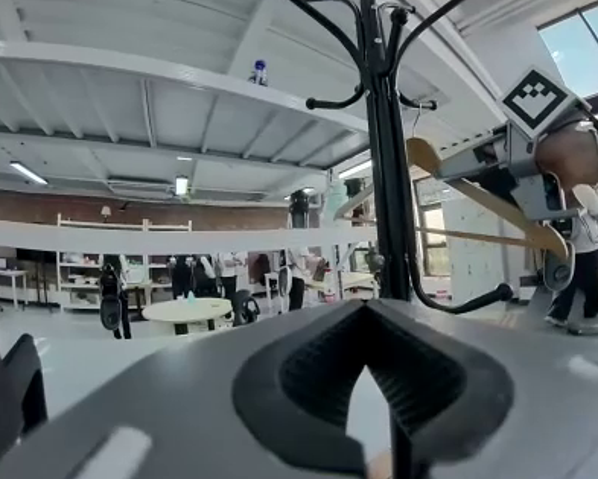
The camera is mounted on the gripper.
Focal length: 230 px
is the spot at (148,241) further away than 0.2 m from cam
Yes
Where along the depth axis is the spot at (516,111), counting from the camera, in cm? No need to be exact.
It's about 14 cm away.
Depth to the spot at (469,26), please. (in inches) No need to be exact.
The depth is 80 in.
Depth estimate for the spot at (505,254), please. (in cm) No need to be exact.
Close to 262 cm.
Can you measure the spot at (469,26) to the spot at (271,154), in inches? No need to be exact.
Approximately 169 in.
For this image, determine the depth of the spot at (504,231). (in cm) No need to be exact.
It's 256 cm away.
